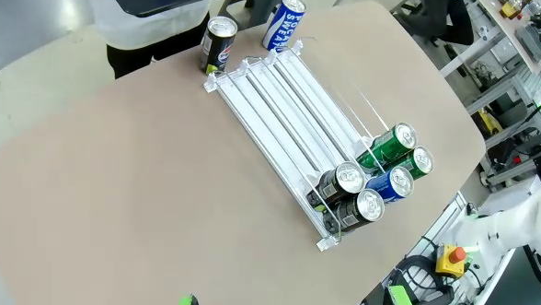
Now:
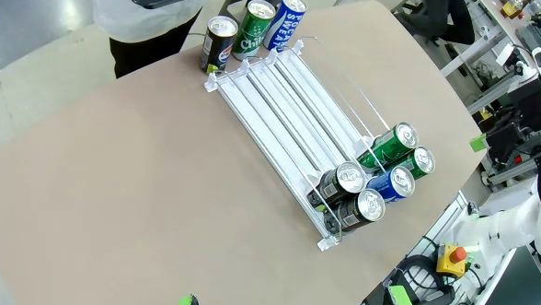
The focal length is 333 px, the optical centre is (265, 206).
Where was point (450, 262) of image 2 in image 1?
[449, 262]
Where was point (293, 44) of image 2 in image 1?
[292, 45]
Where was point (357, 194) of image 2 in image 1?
[356, 195]
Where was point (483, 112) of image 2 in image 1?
[482, 113]
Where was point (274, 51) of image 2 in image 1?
[274, 51]
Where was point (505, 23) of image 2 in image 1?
[504, 24]
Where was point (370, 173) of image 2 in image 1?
[369, 173]
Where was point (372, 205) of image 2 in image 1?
[371, 205]
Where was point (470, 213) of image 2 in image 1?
[469, 213]
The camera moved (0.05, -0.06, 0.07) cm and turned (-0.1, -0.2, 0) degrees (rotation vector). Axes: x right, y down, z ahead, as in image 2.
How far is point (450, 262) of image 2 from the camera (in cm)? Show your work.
Same point in image 1: (449, 262)
Lens distortion: too large to triangulate
Depth by eye ≈ 79.0 cm
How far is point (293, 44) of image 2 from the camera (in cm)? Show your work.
Same point in image 1: (292, 45)
Lens distortion: too large to triangulate
Depth by eye ≈ 70.0 cm
